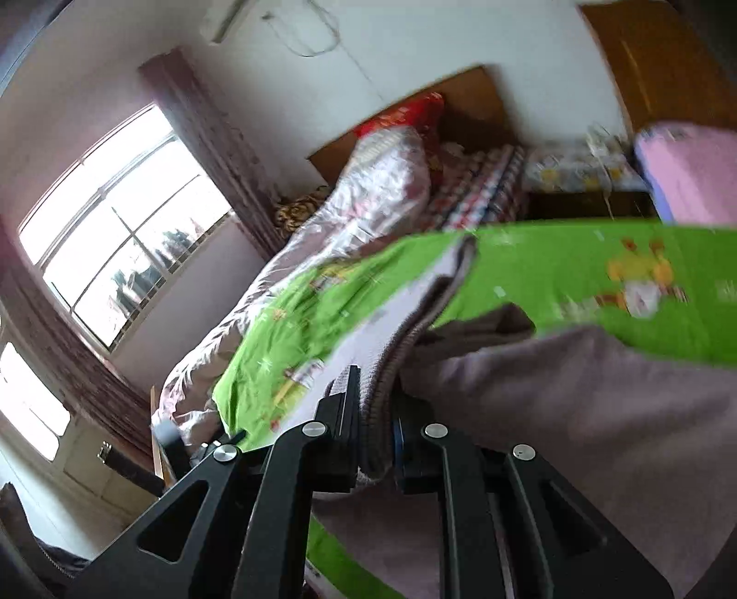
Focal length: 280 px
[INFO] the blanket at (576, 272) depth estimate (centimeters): 30.7
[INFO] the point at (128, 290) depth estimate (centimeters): 160.8
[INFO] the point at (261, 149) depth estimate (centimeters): 212.0
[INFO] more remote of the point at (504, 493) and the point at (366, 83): point at (366, 83)
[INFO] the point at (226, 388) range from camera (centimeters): 62.4
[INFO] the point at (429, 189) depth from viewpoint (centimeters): 112.9
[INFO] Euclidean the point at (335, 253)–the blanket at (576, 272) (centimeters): 86.9
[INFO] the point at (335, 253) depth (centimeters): 106.0
